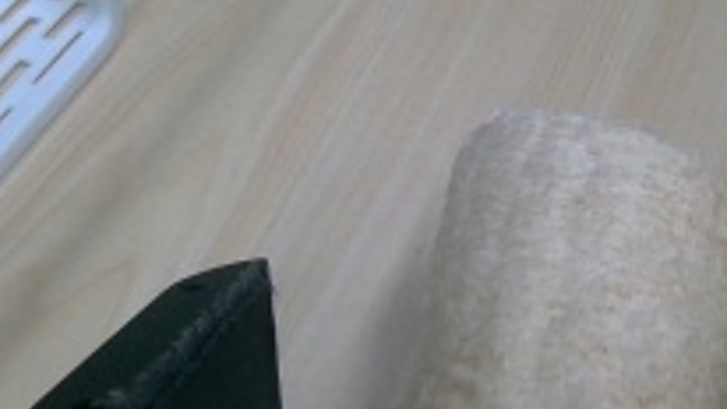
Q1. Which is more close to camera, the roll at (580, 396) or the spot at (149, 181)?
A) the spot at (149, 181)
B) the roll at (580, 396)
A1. B) the roll at (580, 396)

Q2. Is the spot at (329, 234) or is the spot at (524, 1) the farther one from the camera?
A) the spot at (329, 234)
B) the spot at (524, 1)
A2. B) the spot at (524, 1)

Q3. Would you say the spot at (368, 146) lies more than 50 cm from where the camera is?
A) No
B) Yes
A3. A) No

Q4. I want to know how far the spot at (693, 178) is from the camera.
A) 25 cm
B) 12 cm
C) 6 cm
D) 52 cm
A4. B) 12 cm

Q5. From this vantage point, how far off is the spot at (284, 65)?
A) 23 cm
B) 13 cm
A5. A) 23 cm

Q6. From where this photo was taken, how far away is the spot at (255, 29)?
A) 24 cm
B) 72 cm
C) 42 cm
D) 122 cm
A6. A) 24 cm

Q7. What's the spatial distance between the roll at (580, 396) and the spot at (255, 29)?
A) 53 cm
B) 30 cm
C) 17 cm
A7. C) 17 cm

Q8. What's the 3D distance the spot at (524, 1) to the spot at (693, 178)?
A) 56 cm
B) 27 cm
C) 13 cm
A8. C) 13 cm

